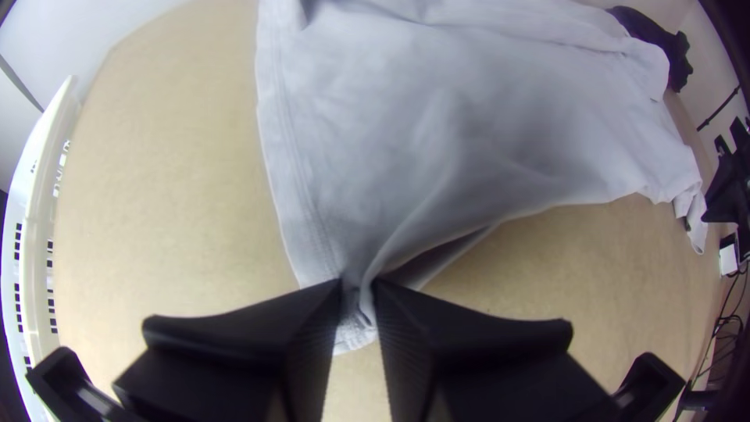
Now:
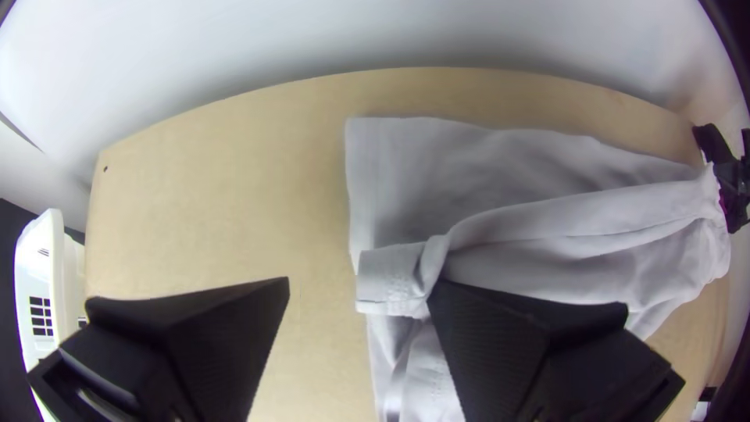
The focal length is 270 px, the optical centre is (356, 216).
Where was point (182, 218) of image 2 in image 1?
[166, 30]
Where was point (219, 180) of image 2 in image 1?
[191, 11]
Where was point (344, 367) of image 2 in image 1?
[243, 38]
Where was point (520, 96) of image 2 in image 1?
out of view
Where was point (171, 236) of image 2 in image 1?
[157, 39]
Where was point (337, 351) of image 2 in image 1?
[240, 33]
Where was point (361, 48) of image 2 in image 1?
out of view
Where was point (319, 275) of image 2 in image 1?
[237, 15]
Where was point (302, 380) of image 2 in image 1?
[216, 52]
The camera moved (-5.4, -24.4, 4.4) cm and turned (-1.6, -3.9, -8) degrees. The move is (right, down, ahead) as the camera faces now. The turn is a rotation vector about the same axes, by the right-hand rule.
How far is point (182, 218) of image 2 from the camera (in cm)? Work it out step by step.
Match in image 1: (166, 30)
Lens distortion: too large to triangulate
Estimated depth ≈ 15.5 cm
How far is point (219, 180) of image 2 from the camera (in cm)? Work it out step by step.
Match in image 1: (191, 11)
Lens distortion: too large to triangulate
Estimated depth ≈ 16.1 cm
